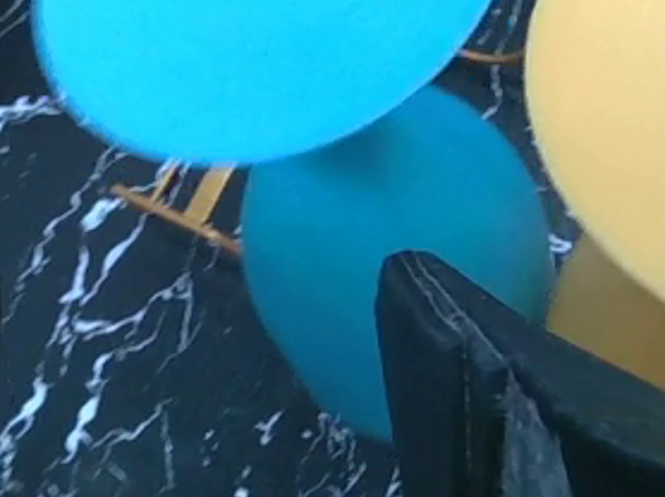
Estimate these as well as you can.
The depth of point (261,259) is 229 millimeters.
Seen from the camera, point (647,48) lies at a depth of 118 millimeters.
Point (575,149) appears at a camera distance of 115 millimeters.
